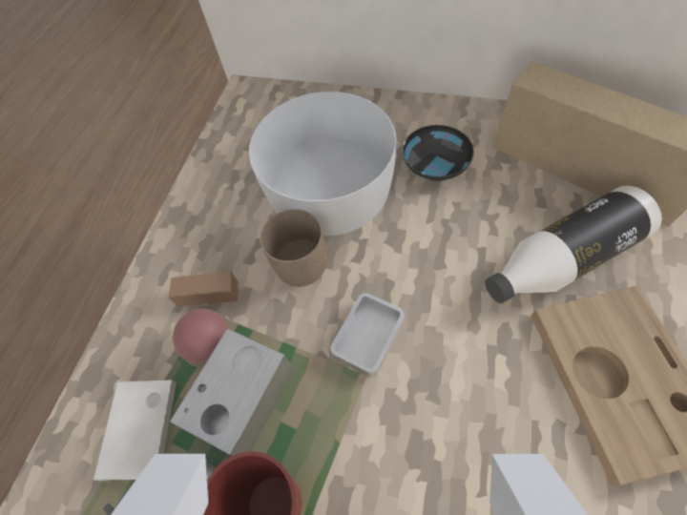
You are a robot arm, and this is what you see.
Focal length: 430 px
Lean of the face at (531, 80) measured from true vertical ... 90 degrees
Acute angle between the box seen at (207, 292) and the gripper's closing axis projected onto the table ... 4 degrees
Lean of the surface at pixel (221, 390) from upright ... 90 degrees
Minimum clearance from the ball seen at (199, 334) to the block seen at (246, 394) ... 0.6 centimetres
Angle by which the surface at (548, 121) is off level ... 90 degrees
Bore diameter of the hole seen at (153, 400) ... 1.6 centimetres
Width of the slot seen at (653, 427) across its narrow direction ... 1.9 centimetres
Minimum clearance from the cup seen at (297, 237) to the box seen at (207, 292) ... 4.4 centimetres
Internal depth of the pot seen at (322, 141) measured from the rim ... 7.5 centimetres
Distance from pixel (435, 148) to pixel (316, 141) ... 16.7 centimetres
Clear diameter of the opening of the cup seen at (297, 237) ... 6.5 centimetres
